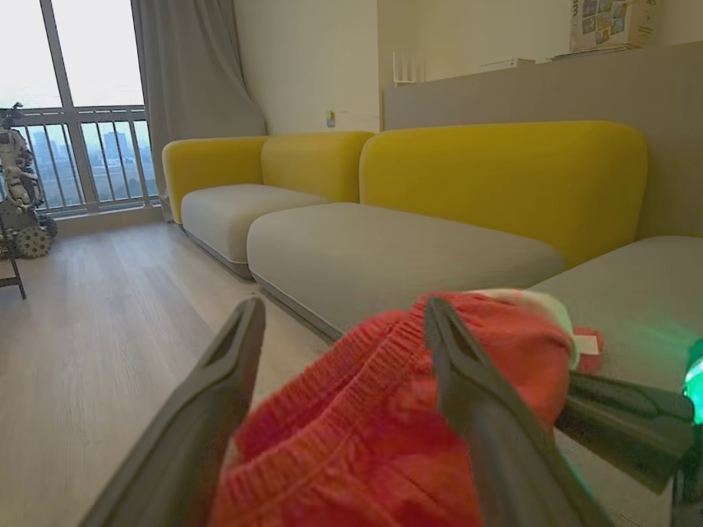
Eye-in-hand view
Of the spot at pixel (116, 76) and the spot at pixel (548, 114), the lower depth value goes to the spot at pixel (548, 114).
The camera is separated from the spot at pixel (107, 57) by 3.13 meters.
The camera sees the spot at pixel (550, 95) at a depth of 1.41 meters.
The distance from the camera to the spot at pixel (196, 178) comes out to 2.76 meters.
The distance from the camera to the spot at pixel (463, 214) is 1.46 meters.
